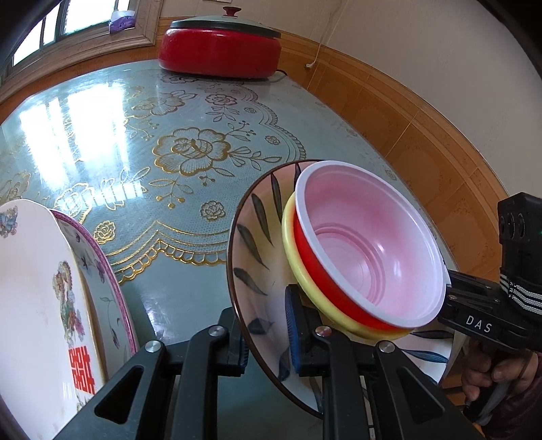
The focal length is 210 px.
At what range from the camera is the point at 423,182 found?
0.799 m

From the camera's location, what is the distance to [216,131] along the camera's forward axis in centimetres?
23.5

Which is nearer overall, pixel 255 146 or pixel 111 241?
pixel 111 241

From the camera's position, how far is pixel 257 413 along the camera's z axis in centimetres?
9.4

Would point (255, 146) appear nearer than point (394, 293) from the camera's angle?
No

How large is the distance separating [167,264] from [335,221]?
4.98 inches

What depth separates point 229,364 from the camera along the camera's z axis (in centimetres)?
6.3

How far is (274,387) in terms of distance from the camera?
0.107m

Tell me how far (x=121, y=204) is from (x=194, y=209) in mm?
68

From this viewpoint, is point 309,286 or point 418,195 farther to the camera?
point 418,195

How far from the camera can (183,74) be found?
1.144ft

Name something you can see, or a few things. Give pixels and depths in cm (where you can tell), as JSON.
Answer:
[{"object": "purple-rimmed plate", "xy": [108, 281], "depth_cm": 8.7}, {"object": "grey lid", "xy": [221, 22]}, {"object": "white floral plate", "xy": [30, 305]}, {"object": "teal floral table", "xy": [152, 135], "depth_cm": 20.0}, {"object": "yellow bowl", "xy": [295, 250], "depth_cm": 9.7}, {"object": "blue-leaf plate", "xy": [252, 237]}]

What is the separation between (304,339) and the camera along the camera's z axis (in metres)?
0.073

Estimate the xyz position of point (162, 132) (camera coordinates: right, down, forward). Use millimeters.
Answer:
(-132, -127, 208)

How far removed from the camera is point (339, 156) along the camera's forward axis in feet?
0.944

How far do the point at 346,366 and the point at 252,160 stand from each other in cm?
21.1

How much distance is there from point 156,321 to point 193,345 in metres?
0.063

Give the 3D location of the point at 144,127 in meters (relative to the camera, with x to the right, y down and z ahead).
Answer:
(-0.163, -0.141, 0.205)
